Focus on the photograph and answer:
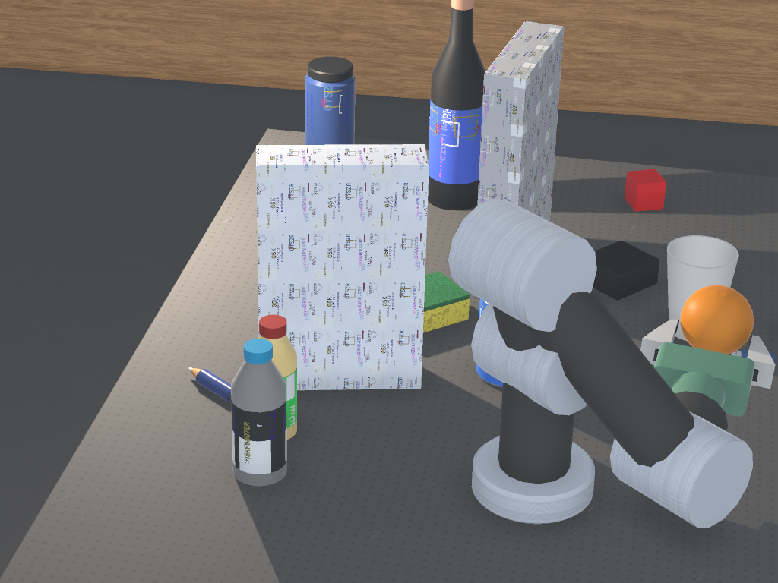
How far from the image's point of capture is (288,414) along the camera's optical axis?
2.01 meters

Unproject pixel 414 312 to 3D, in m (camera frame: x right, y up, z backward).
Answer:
(0.029, -0.024, -2.071)

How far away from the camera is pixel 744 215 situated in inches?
99.86

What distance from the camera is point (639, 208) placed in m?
2.54

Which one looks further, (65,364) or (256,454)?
(65,364)

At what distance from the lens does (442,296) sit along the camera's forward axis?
2241mm

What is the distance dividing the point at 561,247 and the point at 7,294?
238.2 cm

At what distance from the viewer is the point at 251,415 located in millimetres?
1902

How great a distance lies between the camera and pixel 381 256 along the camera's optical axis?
2.03 m

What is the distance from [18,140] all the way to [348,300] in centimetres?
271.1

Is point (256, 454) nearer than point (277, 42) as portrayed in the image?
Yes

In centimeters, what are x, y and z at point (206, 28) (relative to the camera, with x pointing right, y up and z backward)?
(-48.7, 70.1, -487.0)

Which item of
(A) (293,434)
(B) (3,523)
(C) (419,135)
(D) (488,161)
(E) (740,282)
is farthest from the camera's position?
(C) (419,135)

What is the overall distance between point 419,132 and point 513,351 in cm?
290.1

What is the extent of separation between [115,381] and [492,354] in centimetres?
187.7

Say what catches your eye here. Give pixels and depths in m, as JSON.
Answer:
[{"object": "box", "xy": [345, 259], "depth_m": 2.033}]

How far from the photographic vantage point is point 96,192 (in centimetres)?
434.4

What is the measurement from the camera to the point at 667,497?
1.84 meters
